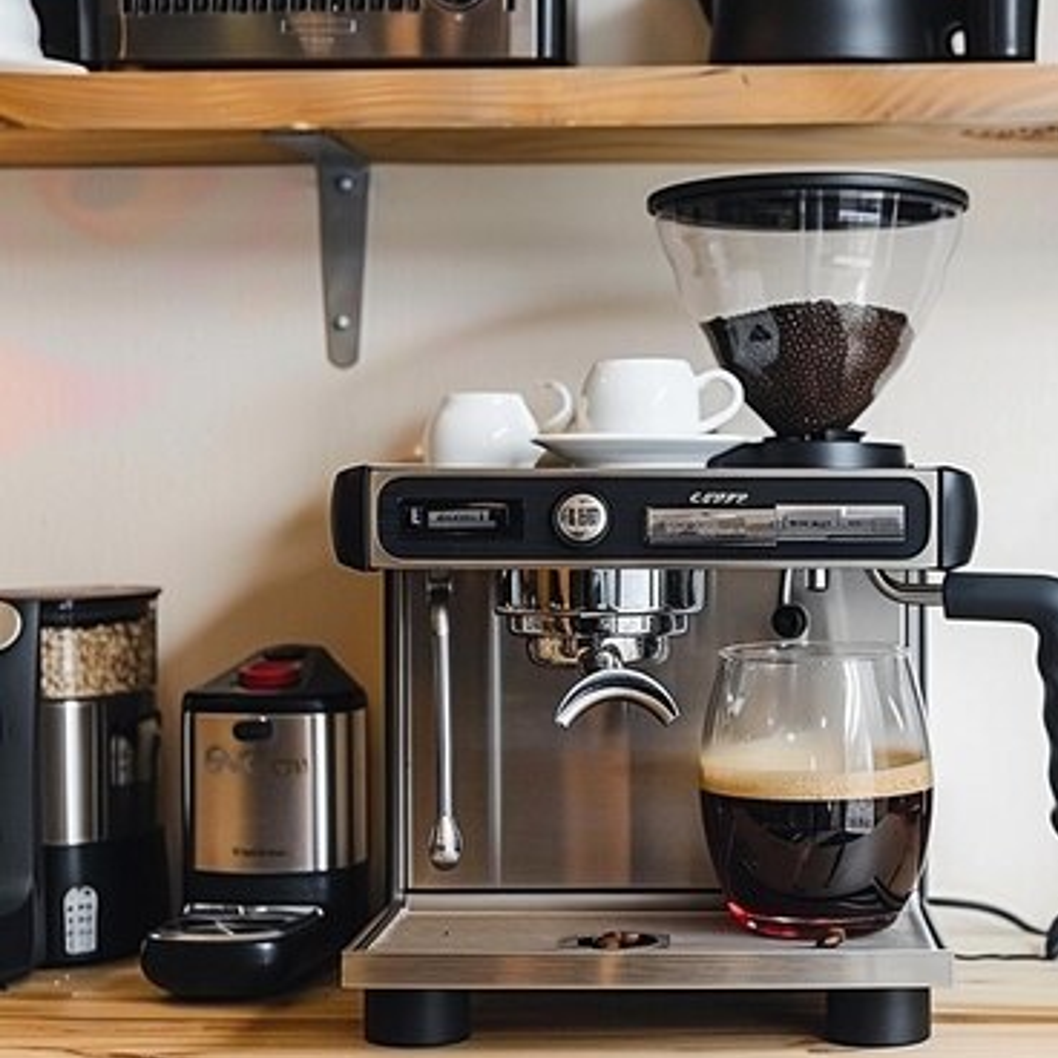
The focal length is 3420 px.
Q: Please estimate how far the drip tray near (625, 947) lies from the coffee maker near (642, 631).
a: 0.4 feet
b: 0.3 feet
c: 0.2 feet
d: 0.5 feet
A: d
Q: please estimate depth for the coffee maker near (642, 631)
a: 8.7 feet
b: 3.7 feet
c: 13.3 feet
d: 5.7 feet
A: d
Q: How long is the drip tray near (625, 947), measured along its longest visible side?
a: 0.9 feet
b: 0.6 feet
A: a
